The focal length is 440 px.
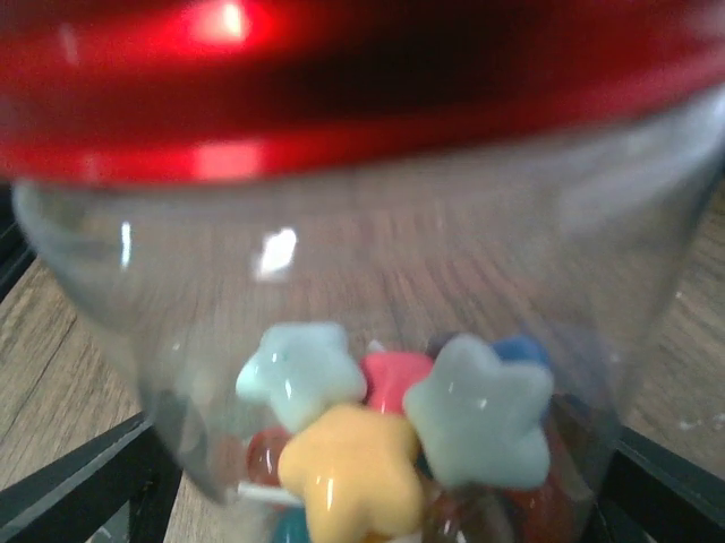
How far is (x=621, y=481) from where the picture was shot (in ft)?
0.238

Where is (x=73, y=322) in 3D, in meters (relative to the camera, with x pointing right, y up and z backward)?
(-0.128, -0.023, -0.194)

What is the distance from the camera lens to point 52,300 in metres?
0.210

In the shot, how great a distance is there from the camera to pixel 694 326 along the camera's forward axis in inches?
5.83

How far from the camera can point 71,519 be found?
0.062 m

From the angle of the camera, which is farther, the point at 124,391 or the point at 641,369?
the point at 124,391

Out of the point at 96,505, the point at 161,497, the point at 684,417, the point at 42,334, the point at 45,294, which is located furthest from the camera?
the point at 45,294

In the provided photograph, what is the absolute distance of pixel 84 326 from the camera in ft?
0.627

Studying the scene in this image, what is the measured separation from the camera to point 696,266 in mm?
172

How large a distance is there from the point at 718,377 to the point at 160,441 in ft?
0.506

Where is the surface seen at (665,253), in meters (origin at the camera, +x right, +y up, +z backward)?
(0.124, 0.007, -0.178)

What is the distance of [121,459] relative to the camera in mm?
73

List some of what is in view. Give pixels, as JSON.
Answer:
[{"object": "clear jar", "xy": [374, 306]}]

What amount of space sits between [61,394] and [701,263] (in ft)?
0.820

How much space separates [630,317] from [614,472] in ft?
0.323

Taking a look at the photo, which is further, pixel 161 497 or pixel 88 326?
pixel 88 326

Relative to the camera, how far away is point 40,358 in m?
0.178

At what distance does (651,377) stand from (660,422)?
0.016m
